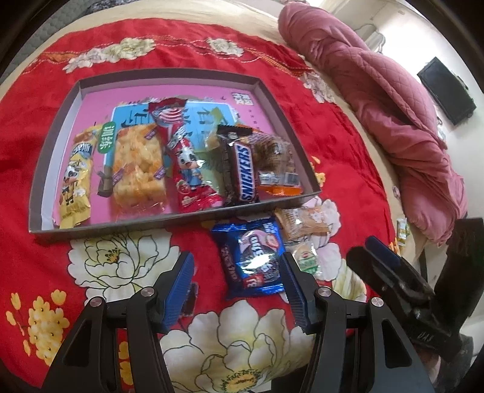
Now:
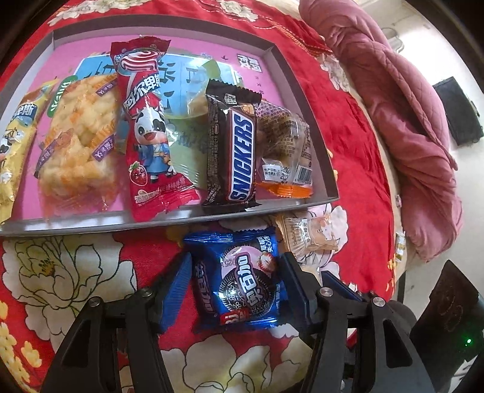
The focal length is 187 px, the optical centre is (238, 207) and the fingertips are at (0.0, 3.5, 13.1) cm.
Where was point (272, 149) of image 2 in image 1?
[265, 164]
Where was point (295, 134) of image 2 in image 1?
[278, 151]
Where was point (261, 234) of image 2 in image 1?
[265, 222]
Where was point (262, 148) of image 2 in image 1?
[258, 164]
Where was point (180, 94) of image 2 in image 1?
[197, 133]
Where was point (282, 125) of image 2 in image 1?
[270, 146]
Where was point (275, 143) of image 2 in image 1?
[266, 159]
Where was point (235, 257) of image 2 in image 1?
[248, 238]
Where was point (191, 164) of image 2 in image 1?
[213, 180]
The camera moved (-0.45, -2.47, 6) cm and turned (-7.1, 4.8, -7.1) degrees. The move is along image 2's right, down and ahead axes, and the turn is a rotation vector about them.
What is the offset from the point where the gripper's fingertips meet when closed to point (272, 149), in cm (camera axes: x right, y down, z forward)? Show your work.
Same point in image 1: (265, 164)
Lens distortion: too large to triangulate
Depth ~ 12.0 cm
Right of the camera ~ 2.3 cm
Down from the camera ~ -3.9 cm
From the fingertips = (right, down, depth) - fingertips = (2.3, -3.9, 12.0) - (0.0, 3.5, 13.1) = (2.3, -7.4, -1.1) cm
If I closed now, would that point be between the fingertips? no
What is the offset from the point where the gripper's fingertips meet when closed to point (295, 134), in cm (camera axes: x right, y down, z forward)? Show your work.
Same point in image 1: (278, 151)
Lens distortion: small
Corrected for the turn = (278, 151) rotated by (7.1, -4.8, 7.1) degrees = (272, 131)
Parallax in x = 272 - 295 = -23 px
Pixels from centre = 272 - 238 = 34 px
Depth = (focal length * move right - pixels from centre * move ahead) / parallax = (187 * (-0.45) - 34 * 6) / (-23) = (-84.15 - 204) / (-23) = -288.15 / (-23) = 12.5 cm
Right of the camera ~ 4.2 cm
Down from the camera ~ -5.3 cm
From the fingertips = (right, down, depth) - fingertips = (4.2, -5.3, 12.5) - (0.0, 3.5, 13.1) = (4.2, -8.8, -0.6) cm
If I closed now, would that point be between the fingertips? no
